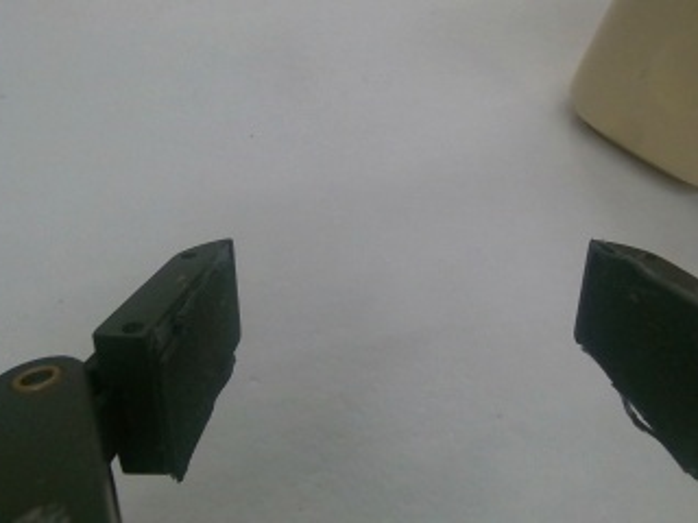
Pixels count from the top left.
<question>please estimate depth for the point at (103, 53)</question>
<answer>That's 21.9 centimetres.</answer>
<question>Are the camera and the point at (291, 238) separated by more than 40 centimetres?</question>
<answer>No.</answer>
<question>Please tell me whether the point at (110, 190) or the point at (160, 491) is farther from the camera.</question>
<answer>The point at (110, 190) is farther.</answer>
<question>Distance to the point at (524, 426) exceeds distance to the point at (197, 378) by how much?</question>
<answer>By about 5.8 centimetres.</answer>
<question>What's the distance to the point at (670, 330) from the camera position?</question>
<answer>Looks like 6.3 centimetres.</answer>
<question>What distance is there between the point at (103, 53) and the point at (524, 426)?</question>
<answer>23.5 centimetres or so.</answer>
